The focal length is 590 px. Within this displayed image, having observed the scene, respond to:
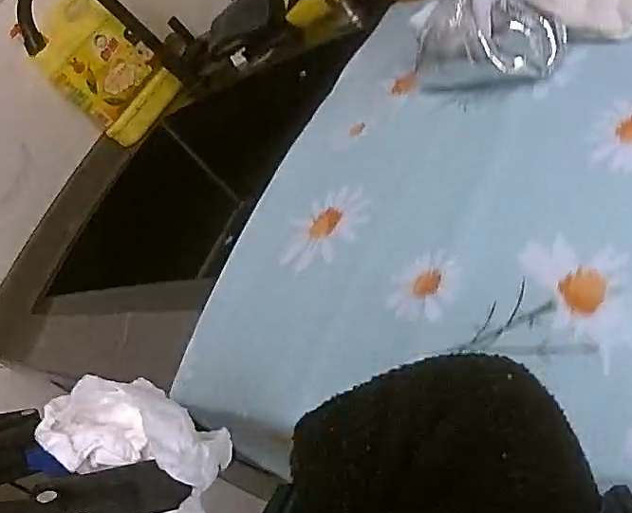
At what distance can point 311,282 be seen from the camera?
1.056 ft

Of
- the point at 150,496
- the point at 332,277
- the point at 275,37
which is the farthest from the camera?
the point at 275,37

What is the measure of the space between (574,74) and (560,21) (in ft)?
0.119

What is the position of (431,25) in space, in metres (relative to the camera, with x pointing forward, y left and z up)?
(0.334, -0.063, 0.144)

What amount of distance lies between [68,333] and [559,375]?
1.601ft

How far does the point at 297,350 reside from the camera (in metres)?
0.293

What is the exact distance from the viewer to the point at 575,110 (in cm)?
28.1

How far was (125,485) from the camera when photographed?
168 millimetres

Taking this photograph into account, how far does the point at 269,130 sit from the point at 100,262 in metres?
0.276

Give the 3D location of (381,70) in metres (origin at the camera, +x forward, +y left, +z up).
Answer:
(0.449, -0.047, 0.149)

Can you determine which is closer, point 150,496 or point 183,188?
point 150,496

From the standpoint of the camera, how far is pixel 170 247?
0.812m

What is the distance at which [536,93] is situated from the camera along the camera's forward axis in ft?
1.019

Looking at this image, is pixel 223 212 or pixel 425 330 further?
pixel 223 212

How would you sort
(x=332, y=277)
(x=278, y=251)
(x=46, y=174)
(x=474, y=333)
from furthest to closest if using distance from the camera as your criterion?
(x=46, y=174) → (x=278, y=251) → (x=332, y=277) → (x=474, y=333)

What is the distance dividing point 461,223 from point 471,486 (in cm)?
20.3

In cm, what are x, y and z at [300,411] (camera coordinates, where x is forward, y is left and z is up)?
(26.5, 0.8, -7.1)

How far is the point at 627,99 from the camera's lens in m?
0.263

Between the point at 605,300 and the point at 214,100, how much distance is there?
2.063 ft

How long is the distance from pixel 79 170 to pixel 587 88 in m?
0.715

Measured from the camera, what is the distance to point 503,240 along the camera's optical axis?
0.829 feet

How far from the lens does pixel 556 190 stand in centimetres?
25.2
